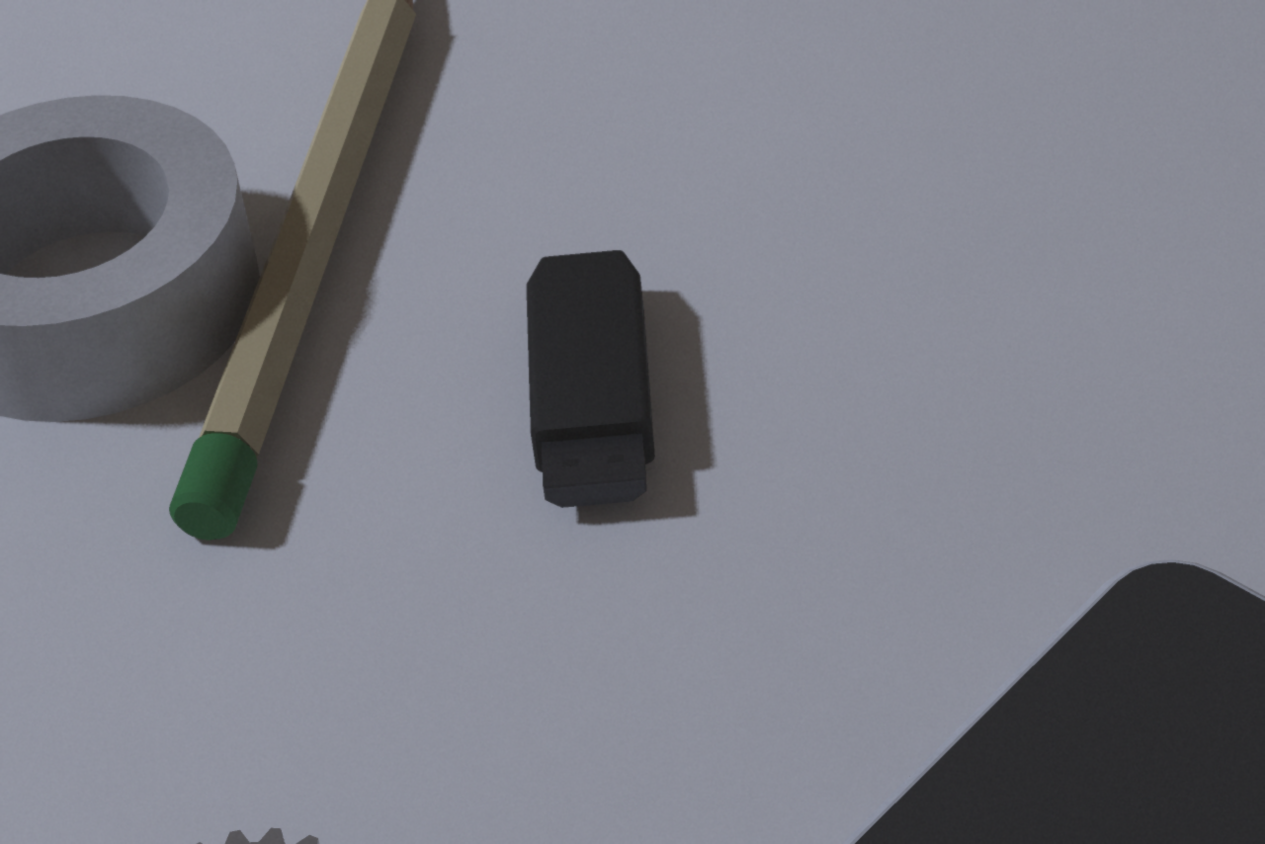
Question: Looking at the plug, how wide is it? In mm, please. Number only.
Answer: 17

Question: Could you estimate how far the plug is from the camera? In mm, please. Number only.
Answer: 386

